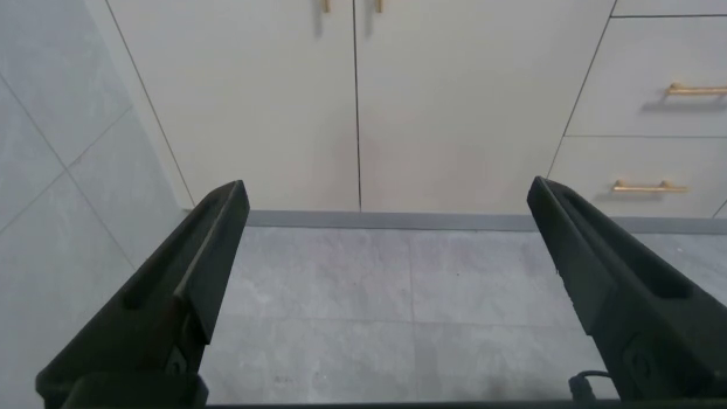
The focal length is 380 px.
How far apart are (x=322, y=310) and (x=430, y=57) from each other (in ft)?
1.882

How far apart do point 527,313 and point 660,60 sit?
1.817 ft

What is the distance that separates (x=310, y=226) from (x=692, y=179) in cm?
91.8

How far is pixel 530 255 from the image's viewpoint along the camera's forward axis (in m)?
0.976

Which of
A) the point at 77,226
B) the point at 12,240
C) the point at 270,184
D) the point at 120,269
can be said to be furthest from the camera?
the point at 270,184

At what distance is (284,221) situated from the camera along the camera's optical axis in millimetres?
1052

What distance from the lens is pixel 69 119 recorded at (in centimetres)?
60.2

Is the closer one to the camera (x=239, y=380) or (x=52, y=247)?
(x=52, y=247)

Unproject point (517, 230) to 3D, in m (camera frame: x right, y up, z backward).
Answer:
(0.419, -0.072, -1.039)

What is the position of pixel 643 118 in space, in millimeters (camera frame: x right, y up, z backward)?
(550, 169, -743)

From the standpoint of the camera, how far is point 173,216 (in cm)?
91.3

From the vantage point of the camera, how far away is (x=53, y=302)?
572mm

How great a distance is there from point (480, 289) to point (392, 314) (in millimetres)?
225

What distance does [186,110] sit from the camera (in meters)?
0.763

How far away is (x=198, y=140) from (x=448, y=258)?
65.4 centimetres

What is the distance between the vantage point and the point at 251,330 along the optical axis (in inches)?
32.30

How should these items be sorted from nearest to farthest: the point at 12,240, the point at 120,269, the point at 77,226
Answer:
the point at 12,240 < the point at 77,226 < the point at 120,269

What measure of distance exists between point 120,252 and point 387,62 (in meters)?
0.619

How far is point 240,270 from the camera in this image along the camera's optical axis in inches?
37.26

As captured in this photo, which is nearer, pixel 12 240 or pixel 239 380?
pixel 12 240

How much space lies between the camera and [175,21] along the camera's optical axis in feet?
2.121

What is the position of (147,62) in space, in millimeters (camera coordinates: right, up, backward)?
(-398, 262, -698)

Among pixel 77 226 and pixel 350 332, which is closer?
pixel 77 226
